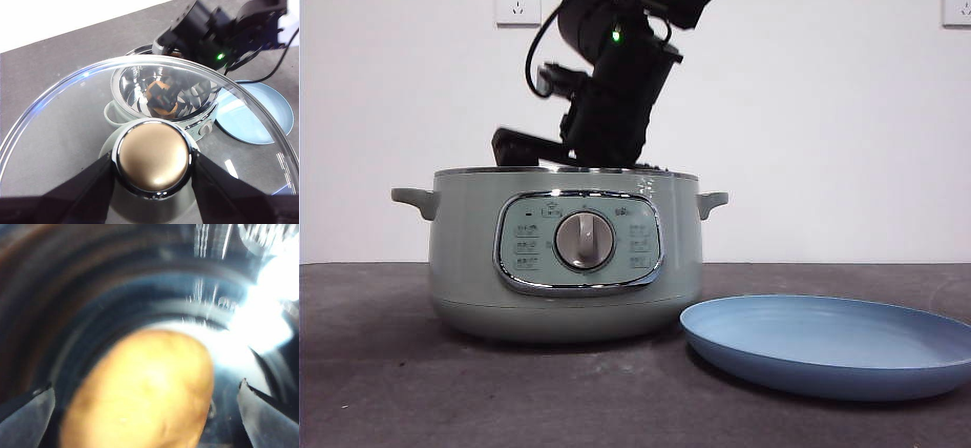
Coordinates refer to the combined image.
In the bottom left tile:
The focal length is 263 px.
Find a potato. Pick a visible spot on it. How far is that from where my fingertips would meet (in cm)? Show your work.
Where the fingertips would meet: at (146, 388), depth ≈ 13.4 cm
Potato: at (142, 397), depth ≈ 10.2 cm
Forward = object depth − fingertip depth = 10.2 − 13.4 = -3.2 cm
Right of the fingertips ≈ -0.2 cm
Down from the fingertips ≈ -0.3 cm
Total distance = √(forward² + right² + down²) = √((-3.2)² + (-0.2)² + (-0.3)²) = 3.2 cm
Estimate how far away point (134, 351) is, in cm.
10.9
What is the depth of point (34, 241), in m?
0.117
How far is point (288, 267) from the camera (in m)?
0.130
